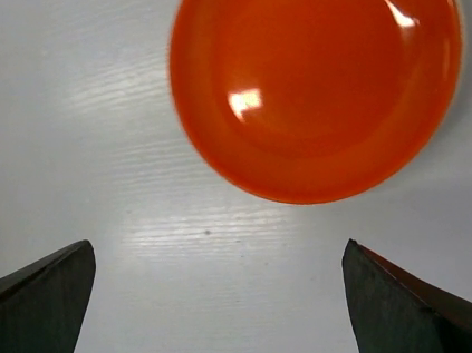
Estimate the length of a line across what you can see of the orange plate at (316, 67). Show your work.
Physical size ≈ 15.1 cm
Opposite edges: (170, 70), (460, 70)
Size in the image = 460 - 170 = 290 px
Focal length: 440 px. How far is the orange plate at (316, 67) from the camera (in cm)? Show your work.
Distance = focal length * physical size / size in the image = 440 * 15.1 / 290 = 22.9 cm
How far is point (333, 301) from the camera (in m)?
0.287
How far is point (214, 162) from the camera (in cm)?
25.5
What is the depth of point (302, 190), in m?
0.250
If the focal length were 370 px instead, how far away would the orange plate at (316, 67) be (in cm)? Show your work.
Distance = focal length * physical size / size in the image = 370 * 15.1 / 290 = 19.3 cm
